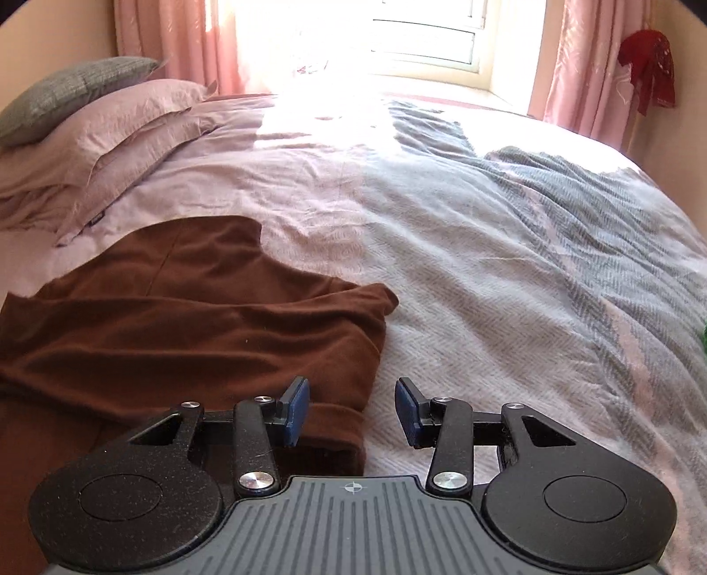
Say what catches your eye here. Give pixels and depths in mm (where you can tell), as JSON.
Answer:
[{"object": "grey herringbone blanket", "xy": [530, 287], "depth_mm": 286}, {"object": "bright window", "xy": [423, 40]}, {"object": "red cloth", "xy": [647, 66]}]

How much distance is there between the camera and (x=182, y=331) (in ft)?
0.786

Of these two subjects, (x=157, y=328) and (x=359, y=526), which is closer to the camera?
(x=359, y=526)

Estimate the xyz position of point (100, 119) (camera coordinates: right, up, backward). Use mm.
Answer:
(-404, 303, -347)

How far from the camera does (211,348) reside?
0.760ft

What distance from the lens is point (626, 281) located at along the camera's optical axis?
0.308 metres

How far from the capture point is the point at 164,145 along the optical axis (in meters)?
0.519

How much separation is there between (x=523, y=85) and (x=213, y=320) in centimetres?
177.6

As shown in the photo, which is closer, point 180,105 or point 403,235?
point 403,235

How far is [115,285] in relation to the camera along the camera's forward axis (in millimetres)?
268

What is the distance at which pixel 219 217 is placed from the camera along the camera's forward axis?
321mm

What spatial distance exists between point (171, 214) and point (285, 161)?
0.659 feet

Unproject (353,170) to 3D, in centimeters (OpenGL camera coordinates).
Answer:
(0.1, 20.2, -45.4)

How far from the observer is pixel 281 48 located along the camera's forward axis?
41.68 inches

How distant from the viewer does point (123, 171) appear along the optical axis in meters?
0.425

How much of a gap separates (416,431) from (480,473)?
0.103m

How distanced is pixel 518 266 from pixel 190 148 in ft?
2.111

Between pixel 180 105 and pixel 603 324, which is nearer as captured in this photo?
pixel 603 324
